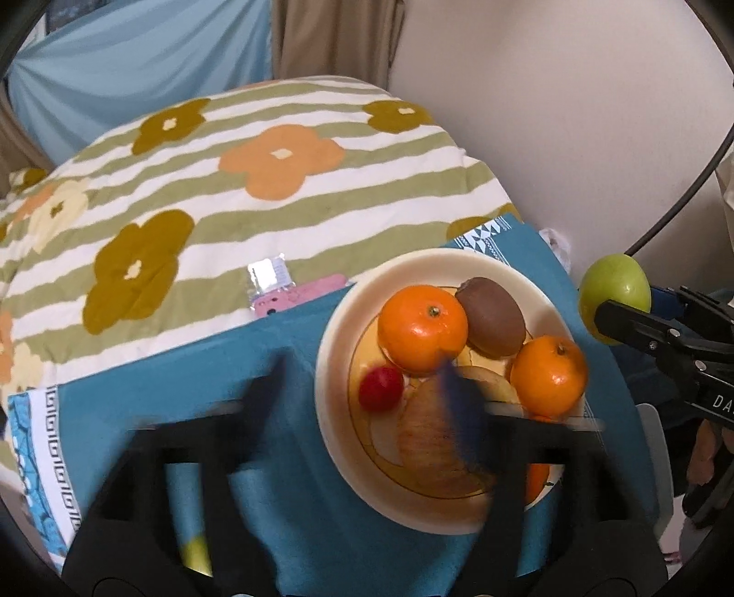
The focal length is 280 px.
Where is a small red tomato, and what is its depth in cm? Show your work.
Pixel: (380, 388)
Edges: (358, 388), (404, 388)
Size in pixels = 404 - 358 = 46 px
True size: about 2.8 cm
Distance from the camera = focal length * true size / size in pixels = 280 * 2.8 / 46 = 17.0 cm
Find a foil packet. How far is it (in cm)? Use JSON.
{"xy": [269, 275], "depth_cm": 43.0}
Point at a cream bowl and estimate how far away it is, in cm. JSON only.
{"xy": [413, 271], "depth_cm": 20.4}
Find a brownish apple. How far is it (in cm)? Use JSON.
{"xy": [431, 441], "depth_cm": 11.0}
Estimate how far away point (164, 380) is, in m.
0.16
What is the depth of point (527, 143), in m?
0.66
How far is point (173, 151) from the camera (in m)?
0.57
